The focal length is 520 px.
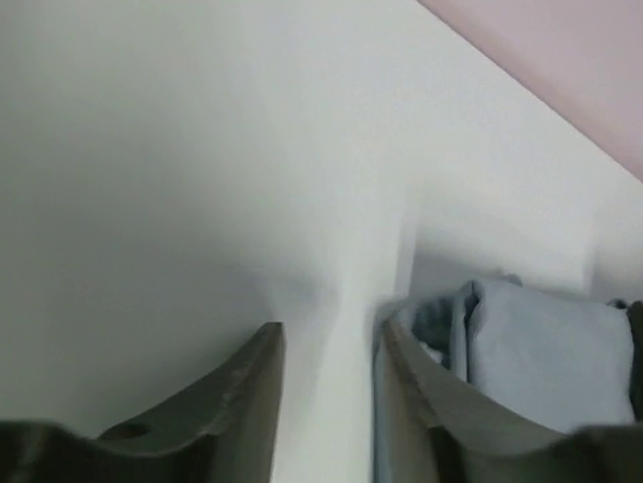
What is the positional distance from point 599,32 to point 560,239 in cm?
9.6

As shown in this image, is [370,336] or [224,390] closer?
[224,390]

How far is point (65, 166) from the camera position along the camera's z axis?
108mm

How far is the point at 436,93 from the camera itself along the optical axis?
0.631 ft

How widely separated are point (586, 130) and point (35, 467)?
307mm

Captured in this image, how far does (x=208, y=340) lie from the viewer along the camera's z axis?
0.423 ft

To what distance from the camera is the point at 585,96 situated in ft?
0.829

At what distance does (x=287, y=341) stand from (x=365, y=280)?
3.6 cm

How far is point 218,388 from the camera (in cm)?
9.4

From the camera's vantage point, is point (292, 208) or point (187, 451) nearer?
point (187, 451)

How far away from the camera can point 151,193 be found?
4.72 inches

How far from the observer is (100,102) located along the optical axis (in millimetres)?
113

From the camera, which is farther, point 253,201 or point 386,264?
point 386,264

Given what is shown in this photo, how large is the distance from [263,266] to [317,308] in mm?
23

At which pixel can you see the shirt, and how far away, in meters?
(542, 349), 0.229 meters

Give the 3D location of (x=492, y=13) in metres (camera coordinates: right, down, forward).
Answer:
(0.066, -0.088, 0.203)

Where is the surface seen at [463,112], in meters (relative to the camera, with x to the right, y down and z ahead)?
(0.055, -0.050, 0.203)

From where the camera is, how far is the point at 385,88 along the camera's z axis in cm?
17.4
